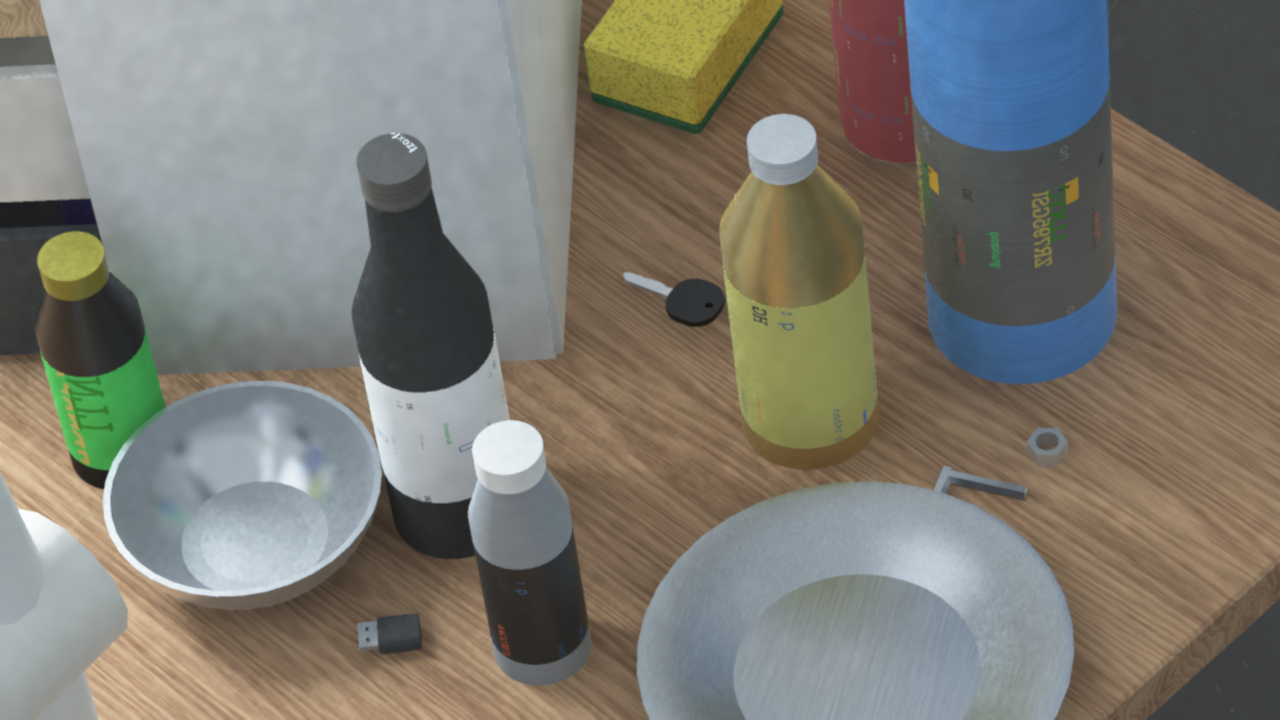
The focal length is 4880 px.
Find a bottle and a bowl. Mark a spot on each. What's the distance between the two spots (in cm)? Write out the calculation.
Bottle: at (93, 353), depth ≈ 218.5 cm
Bowl: at (243, 494), depth ≈ 224.1 cm
Difference across the image ≈ 9.0 cm
Depth difference = 224.1 − 218.5 = 5.6 cm
Total distance = √(difference across the image² + depth difference²) = √(9.0² + 5.6²) = 10.6 cm
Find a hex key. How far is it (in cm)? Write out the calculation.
Position in the image: (978, 484)
Edge pixels: (937, 477), (1025, 500)
Size in pixels = √((1025 − 937)² + (500 − 477)²) = 91 px
Physical size ≈ 4.1 cm
Depth = focal length × physical size ÷ size in pixels = 4880 × 4.1 ÷ 91 = 219.9 cm
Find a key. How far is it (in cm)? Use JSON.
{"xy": [685, 299], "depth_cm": 229.5}
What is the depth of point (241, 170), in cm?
219.4
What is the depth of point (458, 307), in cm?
210.3
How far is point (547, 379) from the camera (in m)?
2.27
